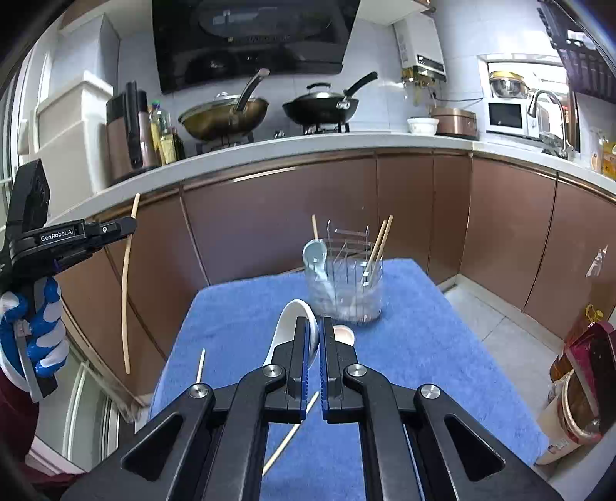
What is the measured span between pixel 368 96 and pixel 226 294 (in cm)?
130.9

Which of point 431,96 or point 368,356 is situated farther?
point 431,96

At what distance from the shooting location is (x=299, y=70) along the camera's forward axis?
2.923 ft

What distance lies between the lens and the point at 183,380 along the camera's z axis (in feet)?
1.12

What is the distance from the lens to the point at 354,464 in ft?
0.69

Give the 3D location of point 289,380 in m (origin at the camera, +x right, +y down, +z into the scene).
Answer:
(-0.009, 0.043, 0.079)

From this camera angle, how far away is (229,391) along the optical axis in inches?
2.82

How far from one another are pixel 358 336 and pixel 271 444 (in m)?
0.24

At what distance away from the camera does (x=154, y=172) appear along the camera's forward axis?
1.438 feet

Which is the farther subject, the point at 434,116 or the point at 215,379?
the point at 434,116

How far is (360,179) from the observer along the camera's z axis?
2.233 ft

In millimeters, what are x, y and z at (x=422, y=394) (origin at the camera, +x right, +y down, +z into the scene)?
(36, 44, 64)

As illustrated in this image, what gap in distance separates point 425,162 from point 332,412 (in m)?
0.91

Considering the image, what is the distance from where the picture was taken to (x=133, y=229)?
197 millimetres

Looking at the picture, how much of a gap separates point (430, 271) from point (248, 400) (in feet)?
3.69

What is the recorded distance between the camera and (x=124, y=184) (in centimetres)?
41.2

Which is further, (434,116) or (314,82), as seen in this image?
(434,116)

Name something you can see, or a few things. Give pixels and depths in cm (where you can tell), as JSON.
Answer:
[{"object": "clear holder", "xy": [346, 288]}, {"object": "blue towel", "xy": [416, 339], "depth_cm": 38.5}, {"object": "white spoon", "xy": [288, 320]}, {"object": "light blue spoon", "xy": [315, 254], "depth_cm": 43.5}, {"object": "pale pink spoon", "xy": [344, 334], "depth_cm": 39.7}]
